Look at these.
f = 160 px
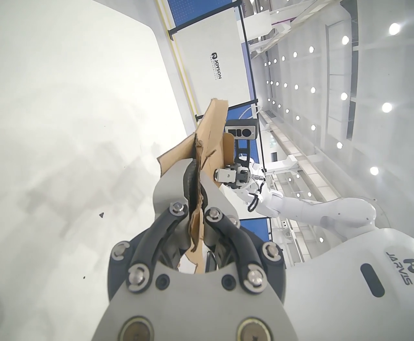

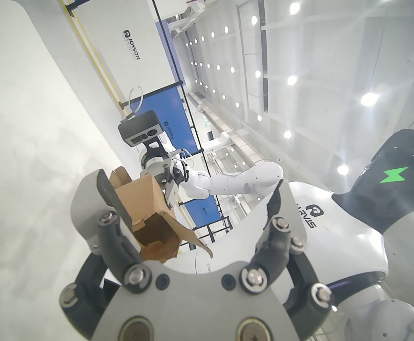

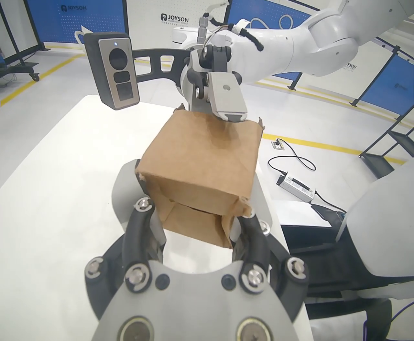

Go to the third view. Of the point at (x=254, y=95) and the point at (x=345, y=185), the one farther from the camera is the point at (x=254, y=95).
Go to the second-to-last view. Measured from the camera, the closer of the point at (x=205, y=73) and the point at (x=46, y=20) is the point at (x=46, y=20).
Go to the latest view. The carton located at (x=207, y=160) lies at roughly 11 cm from the camera.
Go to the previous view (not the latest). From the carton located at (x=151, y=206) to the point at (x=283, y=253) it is 14 cm.
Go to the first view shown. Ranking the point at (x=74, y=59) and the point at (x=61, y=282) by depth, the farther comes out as the point at (x=74, y=59).
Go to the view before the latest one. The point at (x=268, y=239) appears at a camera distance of 7 cm.
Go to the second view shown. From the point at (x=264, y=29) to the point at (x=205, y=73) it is 341 cm.
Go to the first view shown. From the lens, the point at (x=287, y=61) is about 547 cm away.
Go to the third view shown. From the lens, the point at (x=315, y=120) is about 213 cm away.
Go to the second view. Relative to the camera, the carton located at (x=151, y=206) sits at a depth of 17 cm.
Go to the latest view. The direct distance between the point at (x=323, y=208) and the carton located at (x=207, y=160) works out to 89 cm.
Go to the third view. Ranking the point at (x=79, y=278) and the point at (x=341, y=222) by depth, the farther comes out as the point at (x=341, y=222).
